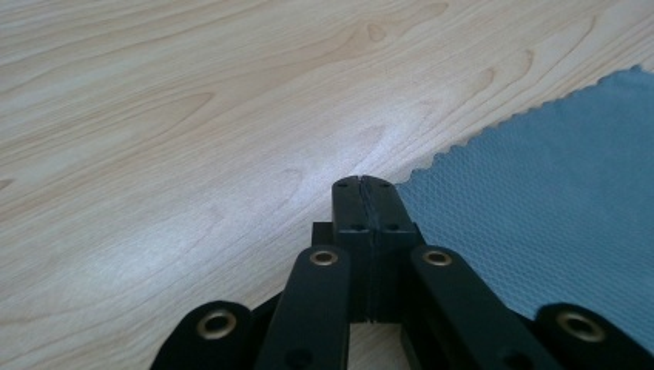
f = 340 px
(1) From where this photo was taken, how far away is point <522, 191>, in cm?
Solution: Its depth is about 16.3 centimetres.
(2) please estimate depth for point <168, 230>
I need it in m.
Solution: Roughly 0.146 metres.
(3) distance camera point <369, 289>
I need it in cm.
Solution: About 8.3 centimetres.
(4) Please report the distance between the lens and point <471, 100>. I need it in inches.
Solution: Its depth is about 7.4 inches.
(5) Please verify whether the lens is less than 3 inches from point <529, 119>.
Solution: No
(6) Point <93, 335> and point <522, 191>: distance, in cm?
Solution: It's about 19.7 centimetres.
